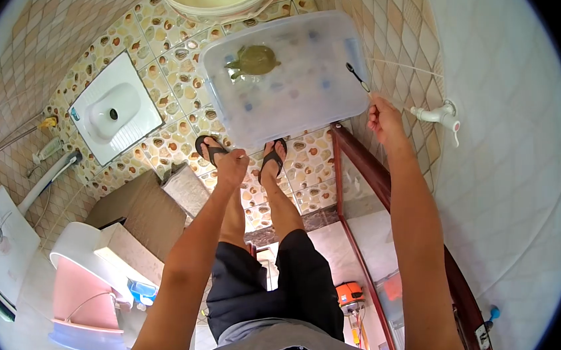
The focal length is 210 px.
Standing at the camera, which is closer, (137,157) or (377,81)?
(377,81)

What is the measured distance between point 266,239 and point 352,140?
86.9cm

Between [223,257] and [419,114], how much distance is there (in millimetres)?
577

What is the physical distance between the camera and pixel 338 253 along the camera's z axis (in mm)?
1488

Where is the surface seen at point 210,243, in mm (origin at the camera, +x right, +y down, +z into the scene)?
(-133, 131, 363)

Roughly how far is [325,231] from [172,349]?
1.187m

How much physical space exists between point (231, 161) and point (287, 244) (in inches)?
11.99

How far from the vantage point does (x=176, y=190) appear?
0.935 metres

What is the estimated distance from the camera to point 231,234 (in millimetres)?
645

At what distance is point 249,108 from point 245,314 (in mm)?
741

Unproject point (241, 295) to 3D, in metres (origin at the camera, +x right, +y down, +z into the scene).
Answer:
(-0.105, 0.336, 0.497)

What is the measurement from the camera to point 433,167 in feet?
1.352

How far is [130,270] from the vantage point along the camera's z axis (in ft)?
1.750

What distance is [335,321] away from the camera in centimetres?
43.4

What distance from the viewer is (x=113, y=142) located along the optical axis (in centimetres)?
79.7

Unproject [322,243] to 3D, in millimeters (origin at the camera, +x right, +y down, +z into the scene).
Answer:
(291, 462, 1319)

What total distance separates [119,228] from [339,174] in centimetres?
96.3

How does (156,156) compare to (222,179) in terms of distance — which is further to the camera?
(156,156)

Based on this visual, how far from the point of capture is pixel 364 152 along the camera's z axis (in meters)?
0.635

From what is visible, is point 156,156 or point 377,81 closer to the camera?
point 377,81

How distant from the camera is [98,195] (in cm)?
92.2
